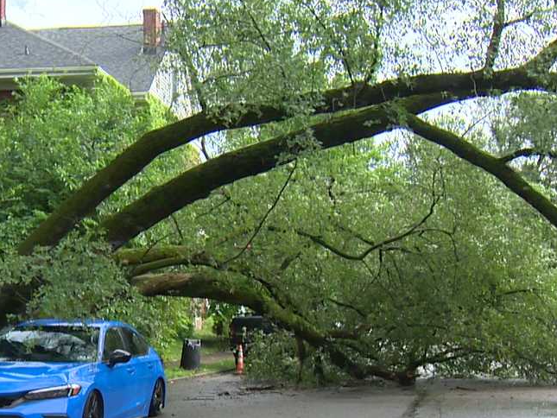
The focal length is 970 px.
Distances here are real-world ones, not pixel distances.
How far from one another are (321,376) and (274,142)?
8319 millimetres

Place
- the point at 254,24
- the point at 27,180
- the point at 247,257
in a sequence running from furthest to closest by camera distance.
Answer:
1. the point at 27,180
2. the point at 247,257
3. the point at 254,24

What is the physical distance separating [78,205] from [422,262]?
7.36 metres

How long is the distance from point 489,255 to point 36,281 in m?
8.86

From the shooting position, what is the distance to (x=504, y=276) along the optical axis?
58.9 ft

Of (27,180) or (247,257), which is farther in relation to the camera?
(27,180)

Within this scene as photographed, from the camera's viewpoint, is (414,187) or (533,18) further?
(414,187)

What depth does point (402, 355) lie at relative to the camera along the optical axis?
18.9 meters

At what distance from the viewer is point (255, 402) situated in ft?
53.2

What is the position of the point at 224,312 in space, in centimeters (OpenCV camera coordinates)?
(-167, 317, 2992)

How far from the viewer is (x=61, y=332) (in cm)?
1216

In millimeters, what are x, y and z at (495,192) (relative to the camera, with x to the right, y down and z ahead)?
(3800, -295, 17017)

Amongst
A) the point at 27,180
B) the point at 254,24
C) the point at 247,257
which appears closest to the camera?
the point at 254,24

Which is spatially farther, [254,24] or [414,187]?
[414,187]

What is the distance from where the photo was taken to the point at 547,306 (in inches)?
710

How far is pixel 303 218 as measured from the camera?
16963 mm

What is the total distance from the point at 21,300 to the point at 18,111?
12.6m

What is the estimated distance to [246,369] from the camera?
2088 cm

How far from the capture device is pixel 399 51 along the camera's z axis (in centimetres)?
1086

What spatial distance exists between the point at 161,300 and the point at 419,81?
9381 mm

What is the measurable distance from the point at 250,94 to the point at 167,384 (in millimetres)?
10393

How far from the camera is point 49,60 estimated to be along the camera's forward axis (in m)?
28.8

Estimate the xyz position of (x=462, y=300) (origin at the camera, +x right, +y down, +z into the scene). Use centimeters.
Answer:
(335, 167, 1765)
